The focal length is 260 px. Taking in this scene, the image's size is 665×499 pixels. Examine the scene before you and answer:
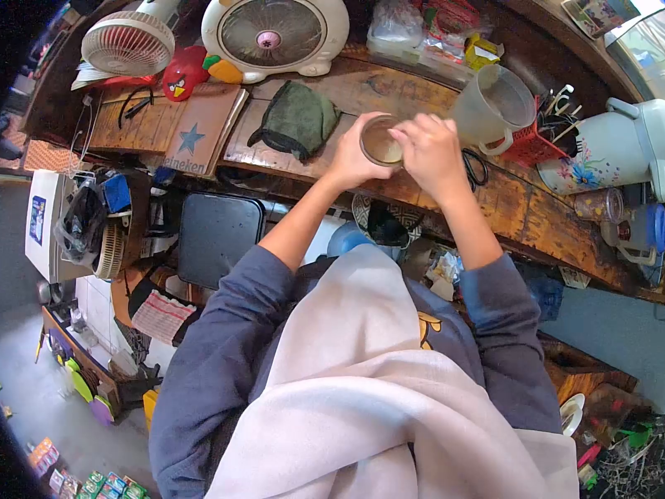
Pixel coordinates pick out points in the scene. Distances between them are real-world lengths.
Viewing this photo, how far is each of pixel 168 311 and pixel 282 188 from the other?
59.0 centimetres

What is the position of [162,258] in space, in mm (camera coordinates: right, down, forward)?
(-734, 30, 920)

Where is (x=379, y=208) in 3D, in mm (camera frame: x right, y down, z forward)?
(136, -119, 728)

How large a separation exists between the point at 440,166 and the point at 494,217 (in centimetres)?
30.5

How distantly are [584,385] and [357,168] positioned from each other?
3.340 ft

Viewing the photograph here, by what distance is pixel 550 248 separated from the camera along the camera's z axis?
45.5cm

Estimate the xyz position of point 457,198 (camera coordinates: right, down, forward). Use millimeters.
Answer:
(143, -60, 267)

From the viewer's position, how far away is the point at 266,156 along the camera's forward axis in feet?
1.53

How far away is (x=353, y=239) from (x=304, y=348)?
3.053ft

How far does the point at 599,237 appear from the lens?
43.8 centimetres

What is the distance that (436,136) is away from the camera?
0.810 feet

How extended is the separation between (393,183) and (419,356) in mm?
358

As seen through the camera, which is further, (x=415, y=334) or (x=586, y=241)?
(x=586, y=241)

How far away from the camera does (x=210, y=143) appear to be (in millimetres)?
441

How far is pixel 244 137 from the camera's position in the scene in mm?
465

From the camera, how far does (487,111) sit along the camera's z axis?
1.193 ft

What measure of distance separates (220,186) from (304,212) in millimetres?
736

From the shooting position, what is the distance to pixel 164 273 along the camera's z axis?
3.200 feet

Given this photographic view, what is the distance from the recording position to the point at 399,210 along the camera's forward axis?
72.2 centimetres
